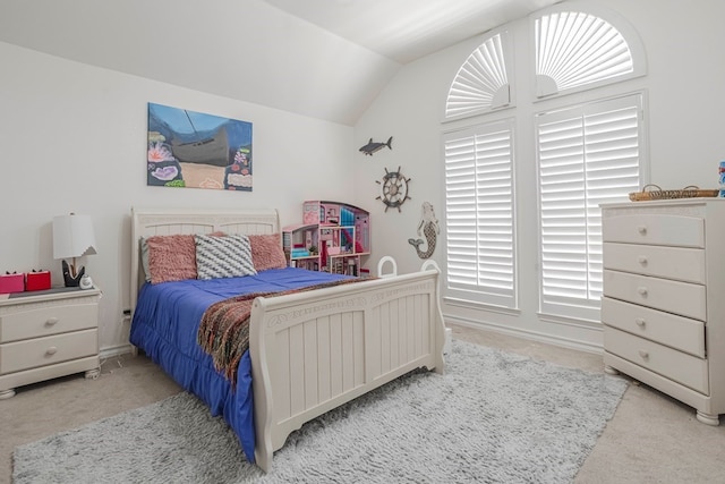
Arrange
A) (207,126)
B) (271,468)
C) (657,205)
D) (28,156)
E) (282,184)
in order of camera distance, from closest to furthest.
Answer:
(271,468)
(657,205)
(28,156)
(207,126)
(282,184)

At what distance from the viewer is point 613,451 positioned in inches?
66.4

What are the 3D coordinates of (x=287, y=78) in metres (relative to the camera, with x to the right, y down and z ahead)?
(-0.80, -1.72, 3.80)

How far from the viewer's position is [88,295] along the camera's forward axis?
254 cm

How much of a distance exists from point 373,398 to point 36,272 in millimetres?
2581

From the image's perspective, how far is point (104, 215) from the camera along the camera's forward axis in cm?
296

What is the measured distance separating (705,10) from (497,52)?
4.78ft

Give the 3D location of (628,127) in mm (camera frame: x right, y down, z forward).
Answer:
(2015, -868, 2729)

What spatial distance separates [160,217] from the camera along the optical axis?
315 cm

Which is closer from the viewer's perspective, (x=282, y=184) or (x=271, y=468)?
(x=271, y=468)

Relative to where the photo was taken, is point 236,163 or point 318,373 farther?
point 236,163

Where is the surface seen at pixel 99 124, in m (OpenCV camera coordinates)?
(-2.14, -0.96, 2.92)

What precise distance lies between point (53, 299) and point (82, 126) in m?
1.39

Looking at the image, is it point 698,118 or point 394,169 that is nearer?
point 698,118

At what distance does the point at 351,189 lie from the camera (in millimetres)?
4895

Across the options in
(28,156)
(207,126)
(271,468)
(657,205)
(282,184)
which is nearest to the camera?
(271,468)

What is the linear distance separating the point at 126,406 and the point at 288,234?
2.14 meters

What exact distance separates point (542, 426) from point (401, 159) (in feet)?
10.3

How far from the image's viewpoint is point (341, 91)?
427cm

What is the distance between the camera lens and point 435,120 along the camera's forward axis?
3941mm

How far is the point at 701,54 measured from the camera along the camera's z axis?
244 centimetres

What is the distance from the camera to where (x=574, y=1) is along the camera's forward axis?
2977 millimetres

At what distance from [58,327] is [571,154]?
13.3 ft
